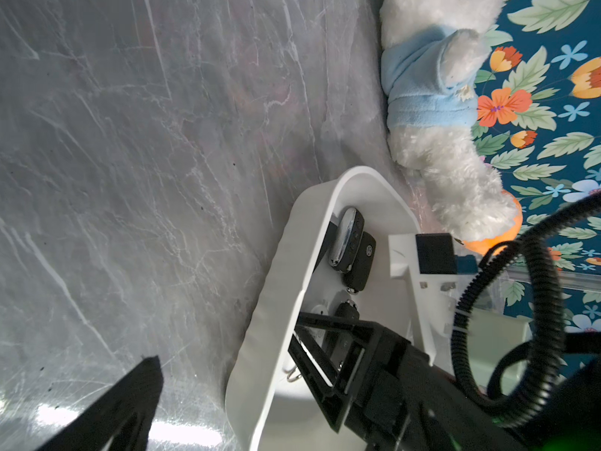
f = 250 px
The spot at (255, 242) appears at a camera distance of 22.2 centimetres.
Comparing how far the spot at (36, 90) and the storage box at (280, 277) are from the camera, the nearer is the spot at (36, 90).
From the viewpoint of this photo, the spot at (20, 87) is 12.7 centimetres away.
